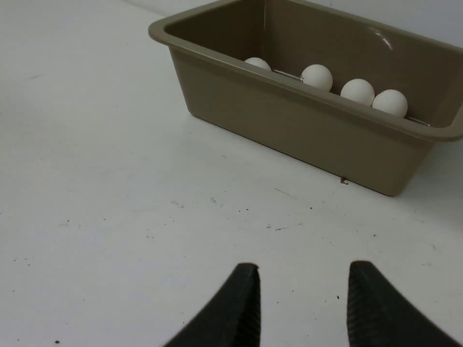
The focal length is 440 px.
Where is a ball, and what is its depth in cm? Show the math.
Pixel: (358, 90)
Endpoints: (344, 85), (374, 95)
Span in pixels = √((374 - 344)² + (95 - 85)²) = 32 px
Real span ≈ 3.6 cm
Depth = focal length · real span / span in pixels = 440 · 3.6 / 32 = 49.5 cm
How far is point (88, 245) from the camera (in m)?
0.321
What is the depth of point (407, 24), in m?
0.534
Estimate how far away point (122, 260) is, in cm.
31.4
